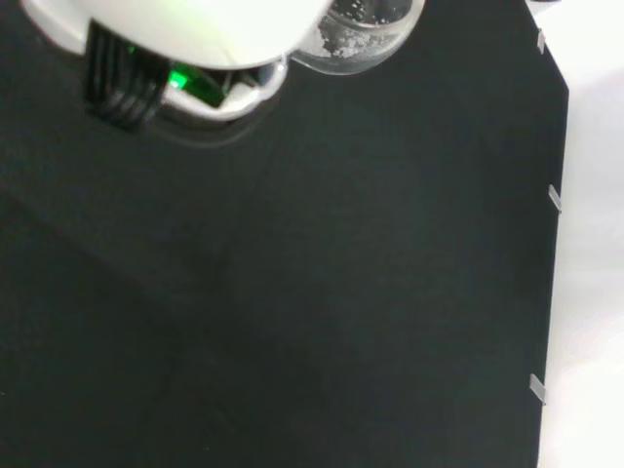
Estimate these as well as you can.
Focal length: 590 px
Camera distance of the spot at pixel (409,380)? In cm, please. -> 52.0 centimetres
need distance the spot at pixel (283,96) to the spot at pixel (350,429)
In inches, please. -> 10.1 inches
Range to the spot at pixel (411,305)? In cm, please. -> 54.1 centimetres
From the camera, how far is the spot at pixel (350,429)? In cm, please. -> 45.0 centimetres
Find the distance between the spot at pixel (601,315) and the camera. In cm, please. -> 73.9 centimetres
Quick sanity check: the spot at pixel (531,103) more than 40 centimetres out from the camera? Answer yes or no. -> yes
